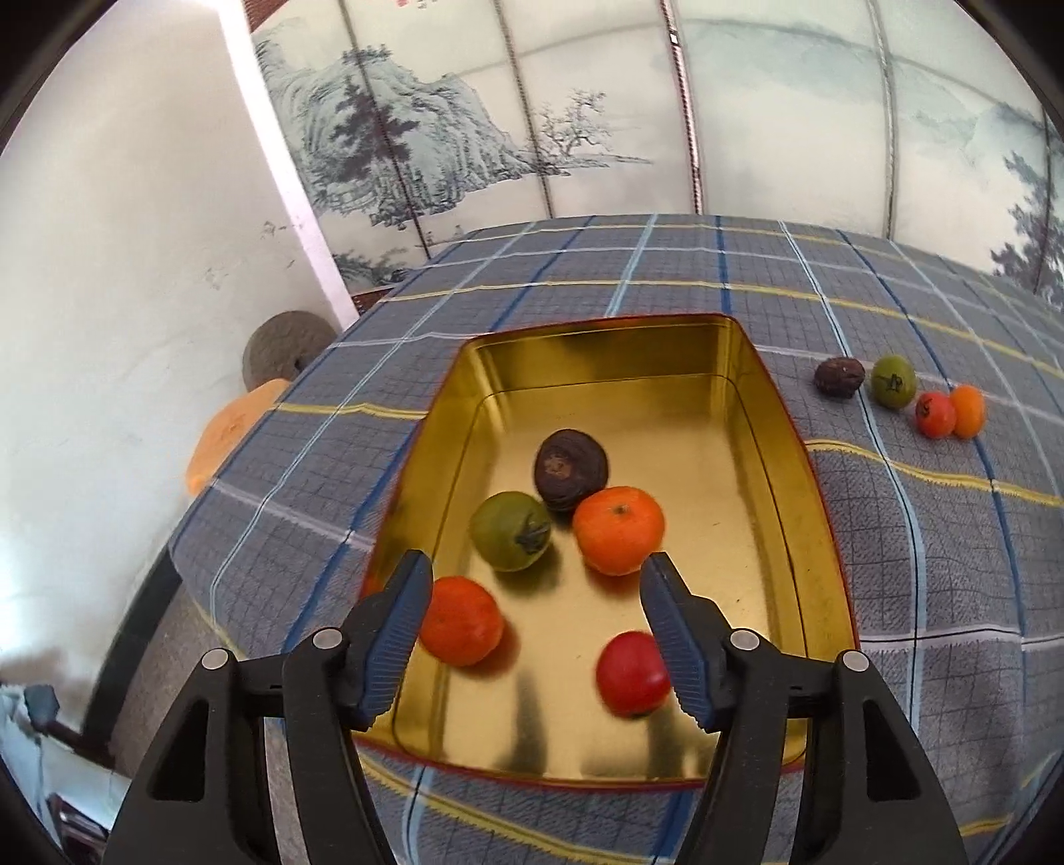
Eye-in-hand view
Measured across, the green fruit at (511,523) comes to 1.4 inches.
When the dark brown fruit at (836,376) and the green fruit at (511,523) are compared by distance to the camera, the closer is the green fruit.
The dark brown fruit at (836,376) lies at a distance from the green fruit at (511,523) of about 8.7 inches.
